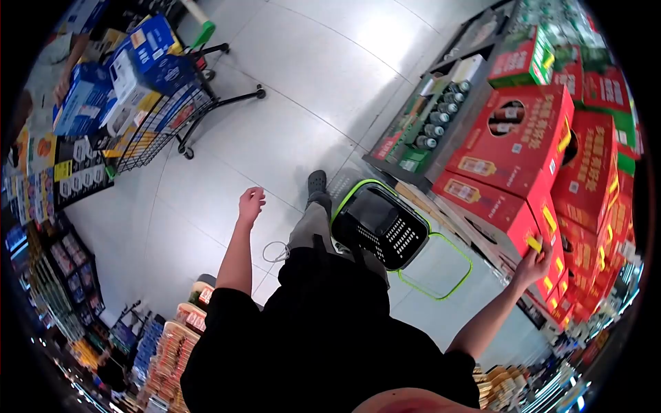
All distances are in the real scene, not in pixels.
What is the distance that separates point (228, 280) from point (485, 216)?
56.6 centimetres

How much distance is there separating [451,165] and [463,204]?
166mm

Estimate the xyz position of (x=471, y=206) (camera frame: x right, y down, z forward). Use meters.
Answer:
(0.326, 0.000, 0.396)

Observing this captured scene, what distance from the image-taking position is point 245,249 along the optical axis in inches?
20.20

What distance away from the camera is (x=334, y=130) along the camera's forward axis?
4.356ft

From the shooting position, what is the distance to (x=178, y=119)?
29.61 inches

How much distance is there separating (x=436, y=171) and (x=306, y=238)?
47.6 centimetres

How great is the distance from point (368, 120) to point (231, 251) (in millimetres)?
1207

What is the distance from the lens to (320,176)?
138.6cm

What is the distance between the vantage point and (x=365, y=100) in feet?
4.226

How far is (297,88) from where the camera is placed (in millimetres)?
1253

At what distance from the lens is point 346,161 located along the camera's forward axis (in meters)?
1.397

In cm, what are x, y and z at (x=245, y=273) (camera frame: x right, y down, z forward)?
(-19.3, 16.0, 46.1)

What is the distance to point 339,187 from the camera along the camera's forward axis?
145.2 cm

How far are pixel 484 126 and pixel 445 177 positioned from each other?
0.689ft

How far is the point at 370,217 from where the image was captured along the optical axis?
148.6 centimetres

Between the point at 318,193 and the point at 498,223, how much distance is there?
1098 mm

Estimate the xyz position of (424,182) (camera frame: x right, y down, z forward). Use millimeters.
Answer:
(289, -69, 579)
